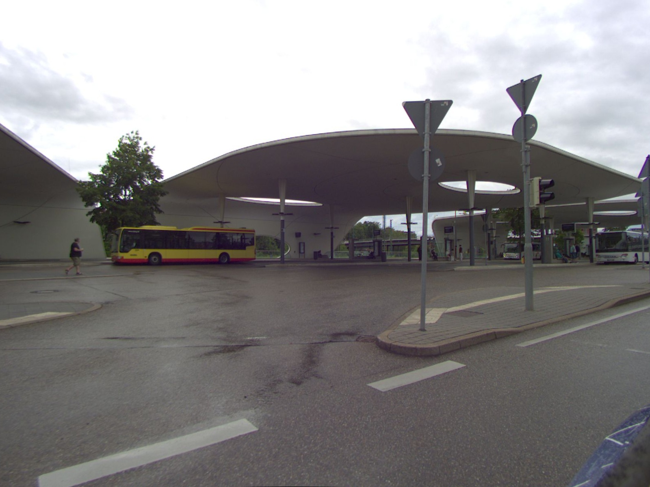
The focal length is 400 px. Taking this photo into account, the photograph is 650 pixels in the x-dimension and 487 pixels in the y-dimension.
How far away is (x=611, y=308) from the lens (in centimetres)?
954

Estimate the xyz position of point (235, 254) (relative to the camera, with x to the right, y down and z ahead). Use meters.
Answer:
(-7.92, 0.93, 35.20)

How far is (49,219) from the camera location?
126ft

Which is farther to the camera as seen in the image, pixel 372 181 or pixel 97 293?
pixel 372 181

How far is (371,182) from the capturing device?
34.8 meters

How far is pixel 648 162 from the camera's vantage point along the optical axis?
14795mm

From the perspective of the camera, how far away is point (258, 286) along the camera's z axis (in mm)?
14395

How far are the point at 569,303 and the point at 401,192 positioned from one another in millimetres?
30874

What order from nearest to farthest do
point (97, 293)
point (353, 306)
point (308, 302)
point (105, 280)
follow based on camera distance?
point (353, 306) < point (308, 302) < point (97, 293) < point (105, 280)

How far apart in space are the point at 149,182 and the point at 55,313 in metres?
29.0

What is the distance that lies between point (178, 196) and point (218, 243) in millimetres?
9634

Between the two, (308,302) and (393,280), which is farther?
(393,280)

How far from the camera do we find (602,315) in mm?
8763

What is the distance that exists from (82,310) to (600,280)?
17.3m

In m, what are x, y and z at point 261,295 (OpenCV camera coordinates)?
(-1.86, 1.47, 11.72)

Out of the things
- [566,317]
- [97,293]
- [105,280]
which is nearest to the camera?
[566,317]

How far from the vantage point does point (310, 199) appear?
44829 millimetres

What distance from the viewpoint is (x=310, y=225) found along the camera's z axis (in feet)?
196

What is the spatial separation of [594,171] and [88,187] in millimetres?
41140

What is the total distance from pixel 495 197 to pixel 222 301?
4324 cm

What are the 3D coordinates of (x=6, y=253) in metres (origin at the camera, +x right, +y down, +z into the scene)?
(-30.32, 0.88, 36.21)

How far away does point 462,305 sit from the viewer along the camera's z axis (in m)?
9.50

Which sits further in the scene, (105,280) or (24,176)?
(24,176)
